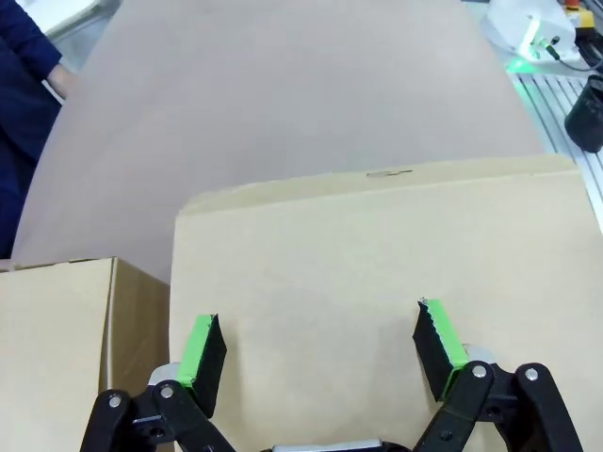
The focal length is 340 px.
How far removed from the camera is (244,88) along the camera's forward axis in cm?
34.5

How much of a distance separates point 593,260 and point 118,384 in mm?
279

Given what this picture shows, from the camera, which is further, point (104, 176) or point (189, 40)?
point (189, 40)

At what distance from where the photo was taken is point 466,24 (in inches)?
13.57

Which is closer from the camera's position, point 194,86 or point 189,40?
point 194,86

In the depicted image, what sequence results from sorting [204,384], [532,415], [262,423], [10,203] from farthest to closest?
[10,203], [262,423], [204,384], [532,415]

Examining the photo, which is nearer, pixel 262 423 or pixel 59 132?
pixel 262 423

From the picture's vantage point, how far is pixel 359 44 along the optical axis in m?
0.35

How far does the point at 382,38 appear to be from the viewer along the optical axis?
348mm

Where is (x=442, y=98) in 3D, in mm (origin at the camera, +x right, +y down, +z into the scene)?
(139, -131, 301)

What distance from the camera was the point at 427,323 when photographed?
0.424 ft

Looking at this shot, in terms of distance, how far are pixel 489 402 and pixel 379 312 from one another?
0.239 ft

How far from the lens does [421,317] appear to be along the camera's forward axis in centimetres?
13.6

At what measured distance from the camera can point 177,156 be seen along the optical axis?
0.32 meters

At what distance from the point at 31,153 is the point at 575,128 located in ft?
2.85

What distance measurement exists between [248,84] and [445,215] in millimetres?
270

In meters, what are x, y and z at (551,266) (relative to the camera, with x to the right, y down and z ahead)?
(0.131, 0.019, 0.145)

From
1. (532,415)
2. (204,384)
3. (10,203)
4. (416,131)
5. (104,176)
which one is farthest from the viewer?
(10,203)

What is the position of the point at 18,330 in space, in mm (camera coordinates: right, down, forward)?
(-201, 71, 175)

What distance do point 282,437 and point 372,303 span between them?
0.249 ft

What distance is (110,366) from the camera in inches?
6.36

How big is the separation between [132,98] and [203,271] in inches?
12.77

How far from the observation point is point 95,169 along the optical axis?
0.34m
